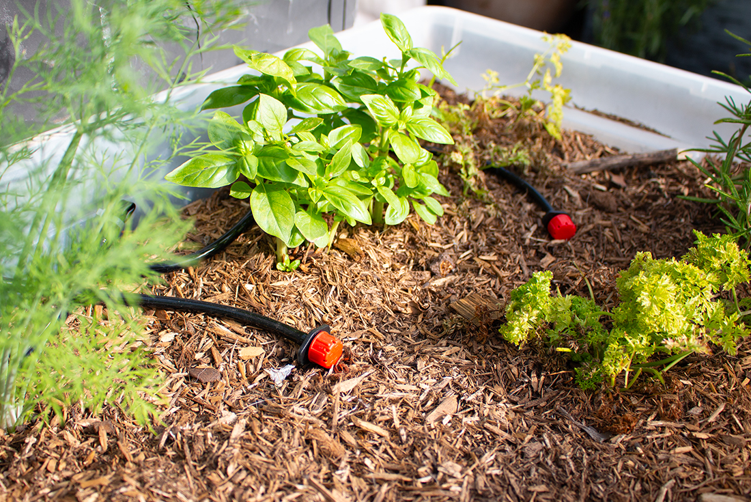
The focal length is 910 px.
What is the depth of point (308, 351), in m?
0.526
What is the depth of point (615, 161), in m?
0.695
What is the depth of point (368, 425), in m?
0.489
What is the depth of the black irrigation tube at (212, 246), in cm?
57.2
